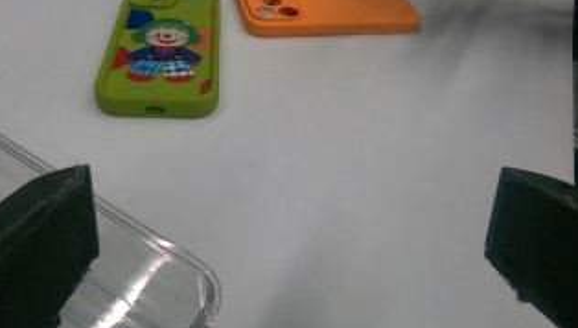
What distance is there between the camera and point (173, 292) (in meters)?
0.173

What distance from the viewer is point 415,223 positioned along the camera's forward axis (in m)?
0.220

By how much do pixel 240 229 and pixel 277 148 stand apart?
2.35 inches

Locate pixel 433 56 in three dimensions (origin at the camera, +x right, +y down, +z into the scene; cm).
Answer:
(11.6, -8.7, 33.1)

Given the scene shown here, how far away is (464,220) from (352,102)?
103 mm

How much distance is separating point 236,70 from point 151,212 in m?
0.127

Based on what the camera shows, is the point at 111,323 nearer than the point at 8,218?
No

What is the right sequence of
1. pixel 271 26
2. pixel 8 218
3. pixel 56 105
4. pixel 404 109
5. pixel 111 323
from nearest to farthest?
pixel 8 218, pixel 111 323, pixel 56 105, pixel 404 109, pixel 271 26

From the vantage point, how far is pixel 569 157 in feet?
0.907

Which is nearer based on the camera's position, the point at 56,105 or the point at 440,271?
the point at 440,271

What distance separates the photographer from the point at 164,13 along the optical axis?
0.295 m

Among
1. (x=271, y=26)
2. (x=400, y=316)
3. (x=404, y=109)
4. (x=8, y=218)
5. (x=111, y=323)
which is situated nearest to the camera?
(x=8, y=218)

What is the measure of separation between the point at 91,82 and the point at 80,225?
206 millimetres

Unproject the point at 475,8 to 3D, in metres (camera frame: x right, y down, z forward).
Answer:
(0.181, -0.152, 0.399)

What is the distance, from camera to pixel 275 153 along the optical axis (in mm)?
235

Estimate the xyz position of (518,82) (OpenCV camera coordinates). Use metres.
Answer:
(0.179, -0.064, 0.326)

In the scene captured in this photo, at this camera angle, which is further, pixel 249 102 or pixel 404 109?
pixel 404 109

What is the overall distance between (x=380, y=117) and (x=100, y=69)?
7.24 inches

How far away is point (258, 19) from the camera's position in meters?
0.308

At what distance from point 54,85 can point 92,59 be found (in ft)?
0.113

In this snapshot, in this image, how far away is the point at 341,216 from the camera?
0.215 meters

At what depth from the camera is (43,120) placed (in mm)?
222

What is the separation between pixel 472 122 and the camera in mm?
284
